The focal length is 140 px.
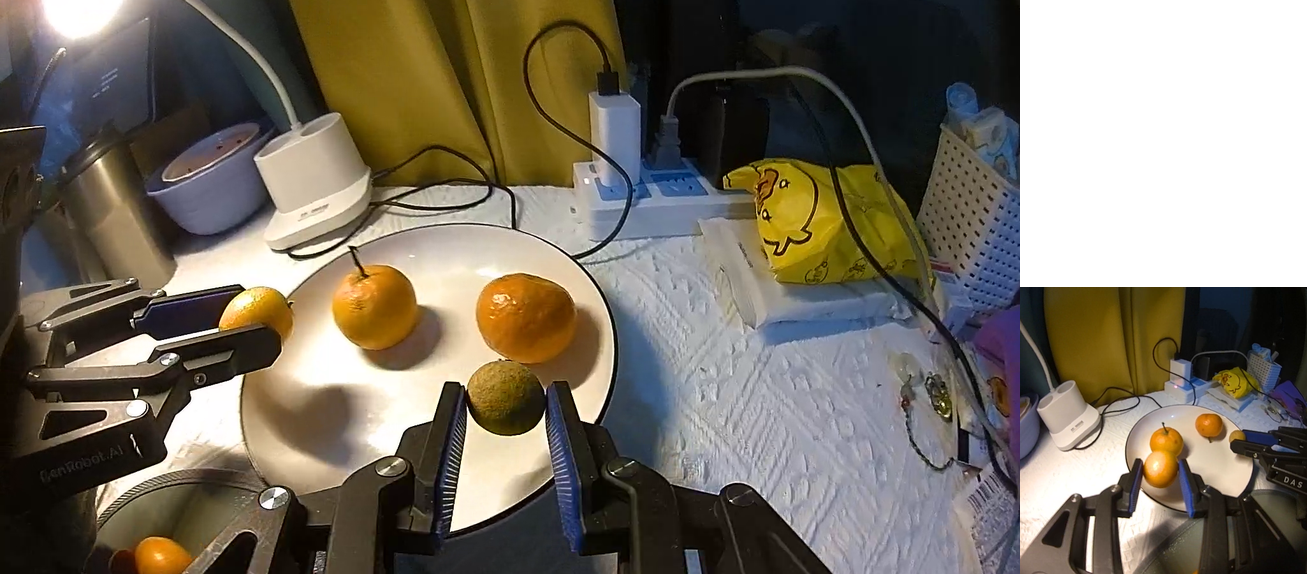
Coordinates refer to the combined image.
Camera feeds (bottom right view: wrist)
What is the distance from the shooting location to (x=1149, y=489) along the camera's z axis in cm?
13.1

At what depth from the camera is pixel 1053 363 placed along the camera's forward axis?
0.553 feet

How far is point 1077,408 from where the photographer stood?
0.21 m

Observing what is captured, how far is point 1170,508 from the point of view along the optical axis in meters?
0.11

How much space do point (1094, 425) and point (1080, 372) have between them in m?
0.11

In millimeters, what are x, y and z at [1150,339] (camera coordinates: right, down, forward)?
(-25, -179, 222)

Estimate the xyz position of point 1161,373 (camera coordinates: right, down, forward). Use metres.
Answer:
(-0.004, -0.129, 0.291)

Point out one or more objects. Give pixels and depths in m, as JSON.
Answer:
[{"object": "stemmed orange", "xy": [1166, 440], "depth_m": 0.158}, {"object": "white plate", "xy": [1216, 463], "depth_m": 0.177}]

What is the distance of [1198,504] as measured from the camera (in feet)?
0.21

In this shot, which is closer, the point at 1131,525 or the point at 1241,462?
the point at 1131,525

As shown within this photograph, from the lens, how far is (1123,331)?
0.19 m

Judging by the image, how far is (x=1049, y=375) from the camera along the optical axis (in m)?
0.15

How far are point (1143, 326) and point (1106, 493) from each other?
26.3 cm

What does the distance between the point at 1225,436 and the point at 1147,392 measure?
0.21 m

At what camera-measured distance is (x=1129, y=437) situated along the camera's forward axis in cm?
17.4

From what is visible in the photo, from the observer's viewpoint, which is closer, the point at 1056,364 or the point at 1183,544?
the point at 1183,544

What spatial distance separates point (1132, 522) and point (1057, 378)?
0.916 feet

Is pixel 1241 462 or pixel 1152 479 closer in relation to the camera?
pixel 1152 479
